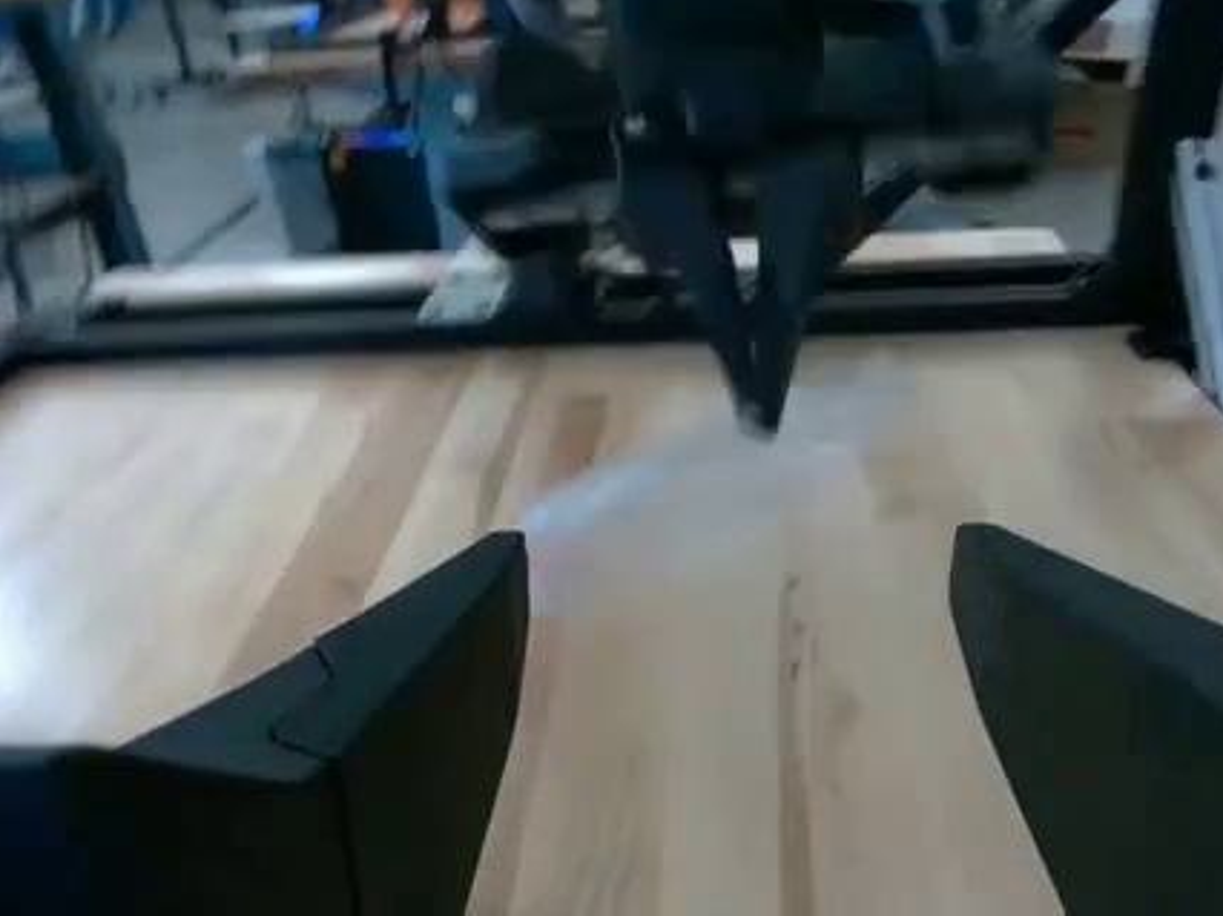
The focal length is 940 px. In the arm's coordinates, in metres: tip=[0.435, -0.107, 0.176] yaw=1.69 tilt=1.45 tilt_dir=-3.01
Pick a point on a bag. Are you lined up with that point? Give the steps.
Bag: pixel (655, 492)
Going straight down, the gripper lands: below the image
Offset right in the image ≈ -0.016 m
Offset up in the image ≈ 0.300 m
Image right, in the arm's axes = (cos(yaw), sin(yaw)) = (cos(1.69), sin(1.69)) = (-0.119, 0.993)
Image up, in the arm's axes = (-sin(yaw), cos(yaw)) = (-0.993, -0.119)
Move = offset right × image right + offset up × image up = -0.016 × (-0.119, 0.993) + 0.300 × (-0.993, -0.119) = (-0.296, -0.052) m
Target = tip + move = (0.435, -0.107) + (-0.296, -0.052) = (0.139, -0.159) m
Length of the move = √((-0.296)² + (-0.052)²) = 0.301 m
Lined up (within 0.02 m)? 0.301 ≥ 0.02, so no
